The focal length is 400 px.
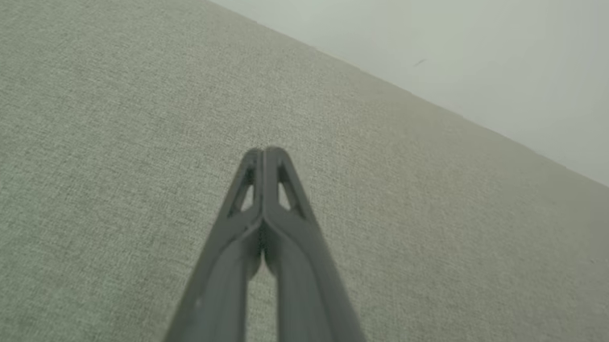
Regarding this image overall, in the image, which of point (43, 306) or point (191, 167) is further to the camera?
point (191, 167)

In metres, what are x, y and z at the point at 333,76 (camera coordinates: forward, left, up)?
(0.395, -0.029, 0.097)

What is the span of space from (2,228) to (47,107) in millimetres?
77

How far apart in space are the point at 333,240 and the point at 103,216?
0.404 ft

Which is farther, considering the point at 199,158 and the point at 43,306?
the point at 199,158

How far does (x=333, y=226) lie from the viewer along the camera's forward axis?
23.3 cm

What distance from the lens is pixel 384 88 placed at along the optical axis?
43.6 cm

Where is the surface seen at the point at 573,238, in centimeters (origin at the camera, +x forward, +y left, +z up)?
(37.0, -23.7, -5.9)

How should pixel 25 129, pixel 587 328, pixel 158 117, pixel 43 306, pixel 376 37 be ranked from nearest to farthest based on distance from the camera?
pixel 43 306, pixel 25 129, pixel 158 117, pixel 587 328, pixel 376 37

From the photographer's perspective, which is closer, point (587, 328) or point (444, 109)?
point (587, 328)

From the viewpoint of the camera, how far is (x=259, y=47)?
14.17 inches

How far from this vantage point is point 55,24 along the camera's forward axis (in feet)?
0.799

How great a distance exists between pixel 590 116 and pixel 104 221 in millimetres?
787

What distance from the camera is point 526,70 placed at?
64.3 centimetres

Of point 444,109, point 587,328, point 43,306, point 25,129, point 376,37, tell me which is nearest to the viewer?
point 43,306

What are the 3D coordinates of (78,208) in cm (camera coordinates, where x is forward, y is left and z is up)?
(16.8, 10.4, -1.7)

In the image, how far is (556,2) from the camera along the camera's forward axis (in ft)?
1.895

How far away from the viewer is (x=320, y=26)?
591 mm

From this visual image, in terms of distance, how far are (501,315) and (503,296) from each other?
0.64 inches

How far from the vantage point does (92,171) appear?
0.183m

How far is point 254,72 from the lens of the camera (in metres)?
0.314

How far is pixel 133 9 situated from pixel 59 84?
0.131 metres

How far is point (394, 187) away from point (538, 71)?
0.499 m
